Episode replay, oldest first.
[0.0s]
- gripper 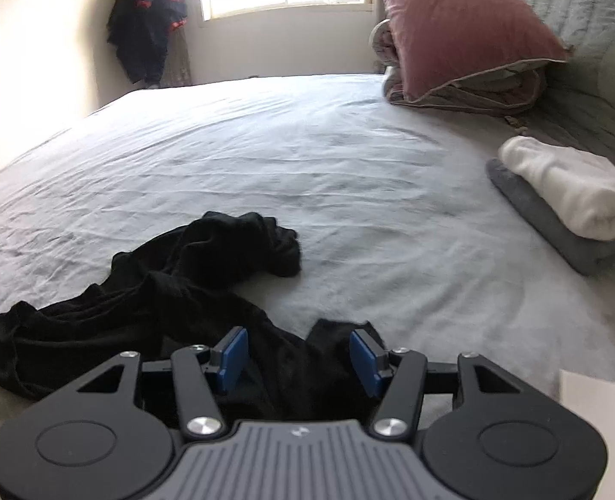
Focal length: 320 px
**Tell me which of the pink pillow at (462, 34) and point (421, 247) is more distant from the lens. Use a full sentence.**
Of the two, the pink pillow at (462, 34) and point (421, 247), the farther is the pink pillow at (462, 34).

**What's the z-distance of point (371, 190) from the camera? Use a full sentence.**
The photo places point (371, 190) at a depth of 388 mm.

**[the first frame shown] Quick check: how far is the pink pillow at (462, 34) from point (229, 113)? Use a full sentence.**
Point (229, 113) lies at a distance from the pink pillow at (462, 34) of about 623 mm.

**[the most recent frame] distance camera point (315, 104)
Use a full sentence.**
The distance from the camera to point (315, 104) is 810 mm.

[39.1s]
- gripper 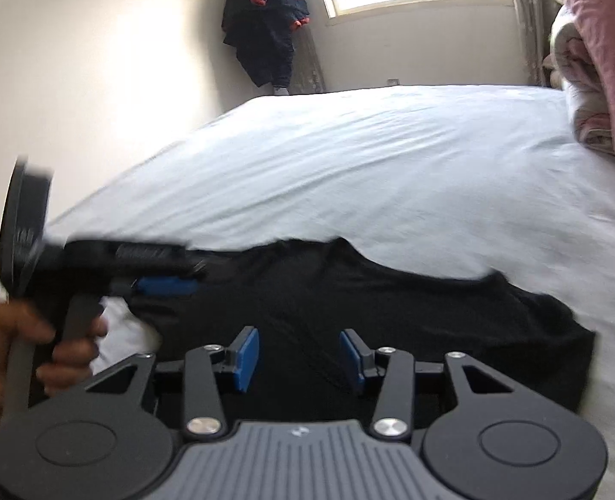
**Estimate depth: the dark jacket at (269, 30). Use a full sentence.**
The dark jacket at (269, 30) appears at a camera distance of 1818 mm.

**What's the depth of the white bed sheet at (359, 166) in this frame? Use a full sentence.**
The white bed sheet at (359, 166) sits 528 mm from the camera.

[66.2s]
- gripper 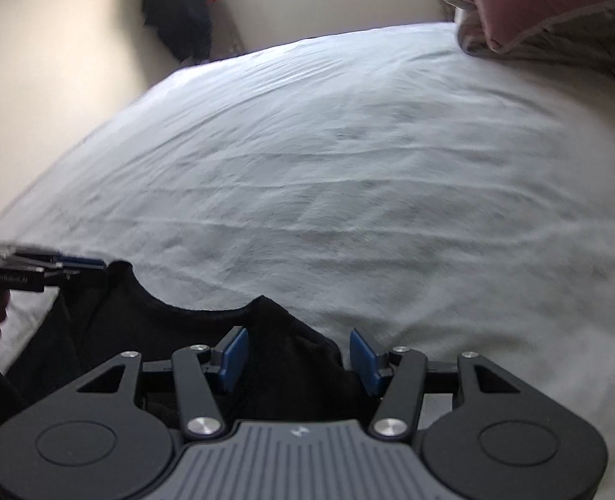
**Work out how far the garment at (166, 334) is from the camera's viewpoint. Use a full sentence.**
Measured from the camera, the garment at (166, 334) is 172 mm away.

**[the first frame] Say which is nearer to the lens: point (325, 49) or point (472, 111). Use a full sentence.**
Depth-wise, of point (325, 49) and point (472, 111), the nearer is point (472, 111).

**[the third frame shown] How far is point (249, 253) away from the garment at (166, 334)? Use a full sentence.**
In the real scene, point (249, 253) and the garment at (166, 334) are separated by 87 mm, point to point.

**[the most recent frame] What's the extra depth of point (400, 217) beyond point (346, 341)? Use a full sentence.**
Relative to the camera, point (400, 217) is deeper than point (346, 341) by 63 mm.

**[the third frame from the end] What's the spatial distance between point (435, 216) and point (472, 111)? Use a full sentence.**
The distance from point (435, 216) to point (472, 111) is 588 mm.

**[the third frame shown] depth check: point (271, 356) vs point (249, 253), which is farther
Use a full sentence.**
Seen from the camera, of point (271, 356) and point (249, 253) the further one is point (249, 253).

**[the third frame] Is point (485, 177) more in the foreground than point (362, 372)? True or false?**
false

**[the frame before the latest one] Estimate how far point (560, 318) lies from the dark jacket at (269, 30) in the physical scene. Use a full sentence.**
The actual distance between the dark jacket at (269, 30) and point (560, 318) is close to 2318 mm.

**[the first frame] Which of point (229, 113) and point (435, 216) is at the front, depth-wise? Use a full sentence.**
Of point (229, 113) and point (435, 216), the one in front from the camera's view is point (435, 216).

